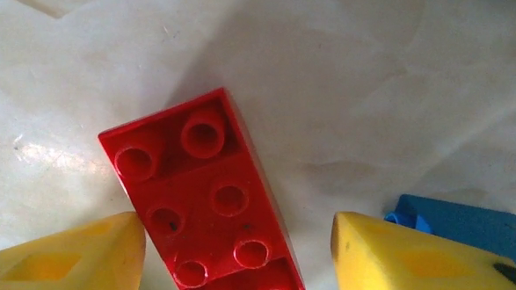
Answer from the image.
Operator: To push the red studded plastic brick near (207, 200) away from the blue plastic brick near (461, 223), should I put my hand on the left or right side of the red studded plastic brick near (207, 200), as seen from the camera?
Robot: right
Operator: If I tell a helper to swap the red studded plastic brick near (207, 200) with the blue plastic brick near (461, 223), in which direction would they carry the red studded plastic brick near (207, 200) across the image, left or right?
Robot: right
